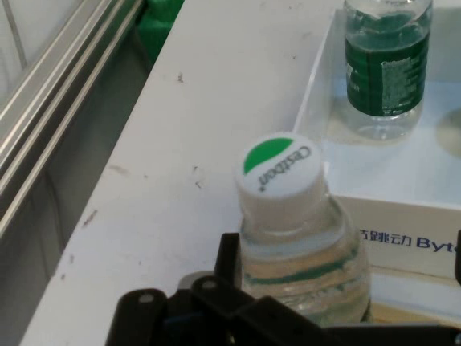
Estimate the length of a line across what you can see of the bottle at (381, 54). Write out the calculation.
Physical size ≈ 5.6 cm
Opposite edges: (346, 54), (426, 54)
Size in pixels = 426 − 346 = 80 px
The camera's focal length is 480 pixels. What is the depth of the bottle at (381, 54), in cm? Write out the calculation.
Distance from the camera = focal length × physical size ÷ size in pixels = 480 × 5.6 ÷ 80 = 33.6 cm
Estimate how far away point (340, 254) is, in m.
0.185
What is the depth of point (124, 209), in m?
0.424
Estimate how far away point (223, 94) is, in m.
0.496
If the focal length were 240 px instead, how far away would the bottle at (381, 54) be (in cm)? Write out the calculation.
Distance from the camera = focal length × physical size ÷ size in pixels = 240 × 5.6 ÷ 80 = 16.8 cm
